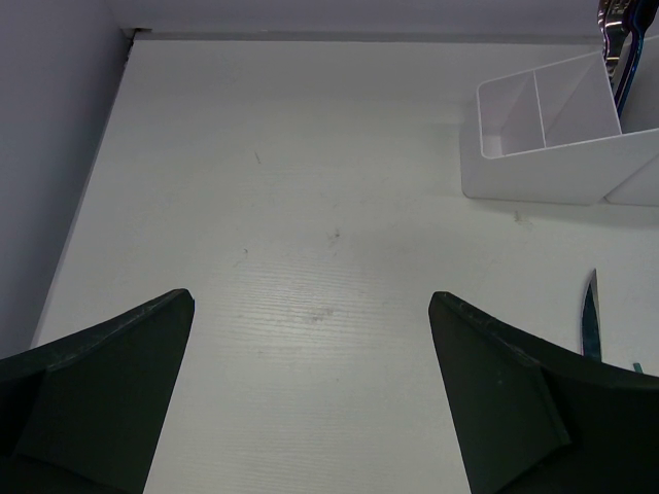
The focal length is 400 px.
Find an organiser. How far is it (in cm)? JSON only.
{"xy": [543, 136], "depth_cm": 36.4}
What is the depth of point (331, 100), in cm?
49.4
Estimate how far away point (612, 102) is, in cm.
33.4
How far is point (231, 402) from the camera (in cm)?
35.8
